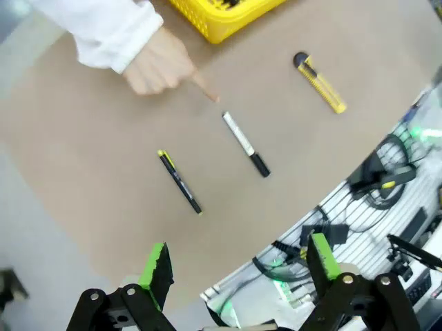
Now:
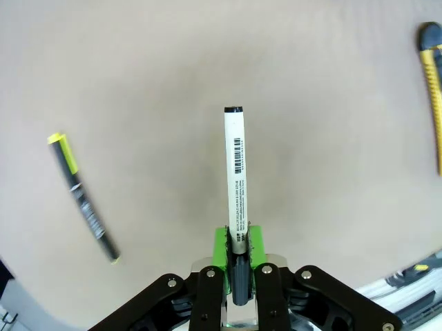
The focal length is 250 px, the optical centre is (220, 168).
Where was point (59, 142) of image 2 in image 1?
[163, 155]
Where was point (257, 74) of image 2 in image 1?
[239, 102]
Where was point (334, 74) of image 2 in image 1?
[266, 92]
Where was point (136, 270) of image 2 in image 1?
[213, 216]
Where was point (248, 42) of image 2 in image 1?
[232, 92]
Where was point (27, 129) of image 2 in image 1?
[139, 156]
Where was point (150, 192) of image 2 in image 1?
[212, 164]
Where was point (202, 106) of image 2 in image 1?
[224, 120]
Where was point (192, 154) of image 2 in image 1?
[225, 140]
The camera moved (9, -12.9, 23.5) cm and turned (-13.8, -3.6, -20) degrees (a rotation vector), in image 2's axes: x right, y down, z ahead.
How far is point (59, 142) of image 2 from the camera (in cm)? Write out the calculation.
Same point in image 1: (163, 155)
Lens distortion: too large to triangulate
Estimated depth ≈ 17.3 cm
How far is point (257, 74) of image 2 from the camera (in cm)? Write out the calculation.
Same point in image 1: (239, 102)
Lens distortion: too large to triangulate
Estimated depth ≈ 15.3 cm
